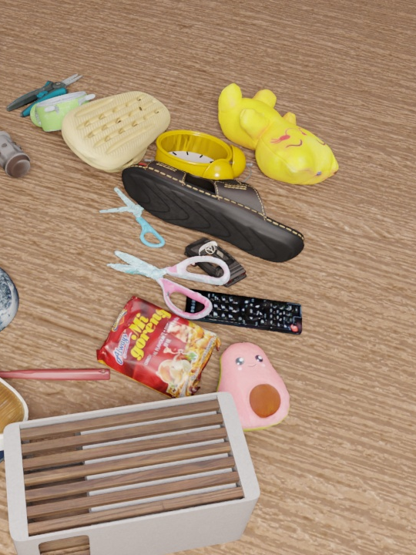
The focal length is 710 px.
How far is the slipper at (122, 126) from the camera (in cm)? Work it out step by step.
Edges: (61, 126), (168, 126)
Real size parallel to the image plane ~ 16.1 cm
Size in pixels = 168 - 61 = 107 px
Distance = focal length * real size / size in pixels = 710 * 16.1 / 107 = 106.8 cm
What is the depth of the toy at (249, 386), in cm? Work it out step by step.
Edges: (226, 348), (276, 425)
Real size parallel to the image plane ~ 10.7 cm
Size in pixels = sqrt((276 - 226)**2 + (425 - 348)**2) = 92 px
Distance = focal length * real size / size in pixels = 710 * 10.7 / 92 = 82.6 cm
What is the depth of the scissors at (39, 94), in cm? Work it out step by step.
Edges: (7, 110), (77, 74)
Real size parallel to the image plane ~ 12.9 cm
Size in pixels = sqrt((77 - 7)**2 + (110 - 74)**2) = 79 px
Distance = focal length * real size / size in pixels = 710 * 12.9 / 79 = 115.9 cm
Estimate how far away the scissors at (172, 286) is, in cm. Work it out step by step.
Edges: (107, 265), (230, 272)
Real size parallel to the image plane ~ 16.1 cm
Size in pixels = sqrt((230 - 107)**2 + (272 - 265)**2) = 123 px
Distance = focal length * real size / size in pixels = 710 * 16.1 / 123 = 92.9 cm
